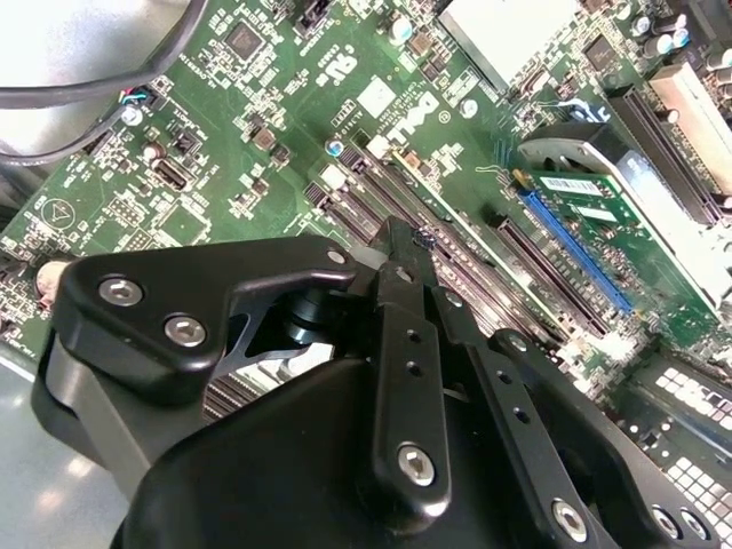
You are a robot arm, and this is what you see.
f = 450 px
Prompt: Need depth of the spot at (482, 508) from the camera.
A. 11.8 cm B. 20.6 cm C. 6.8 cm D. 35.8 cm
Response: C. 6.8 cm

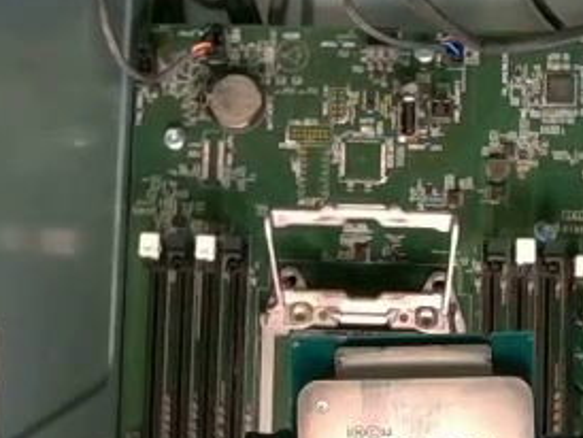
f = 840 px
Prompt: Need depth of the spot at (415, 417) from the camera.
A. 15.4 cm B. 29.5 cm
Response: A. 15.4 cm

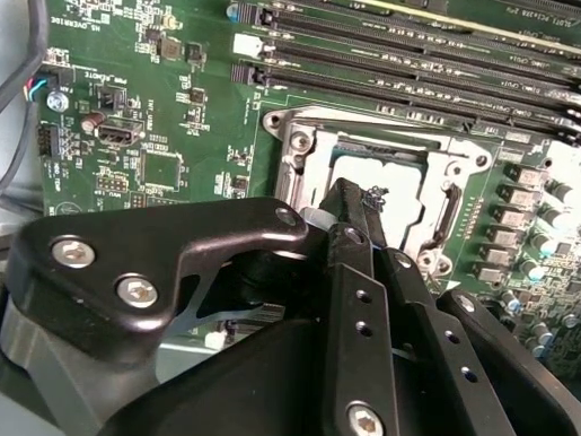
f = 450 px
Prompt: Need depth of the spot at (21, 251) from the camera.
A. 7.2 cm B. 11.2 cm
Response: A. 7.2 cm

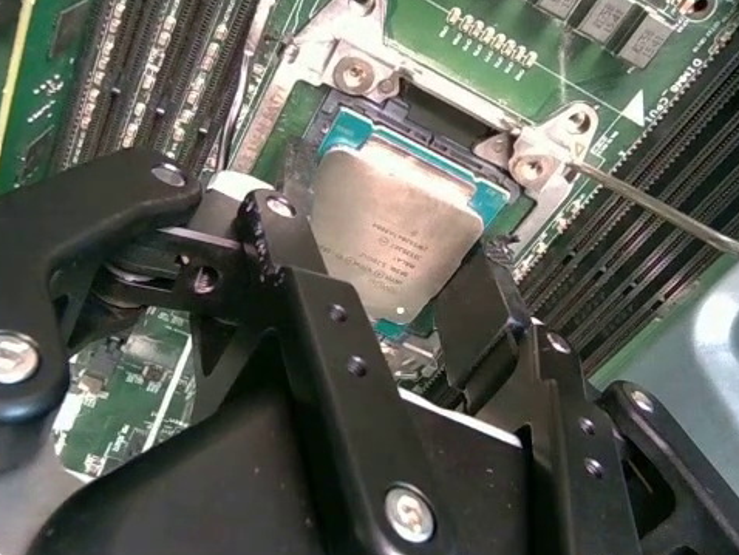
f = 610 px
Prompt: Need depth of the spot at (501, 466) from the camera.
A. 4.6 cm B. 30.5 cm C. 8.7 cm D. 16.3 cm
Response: C. 8.7 cm

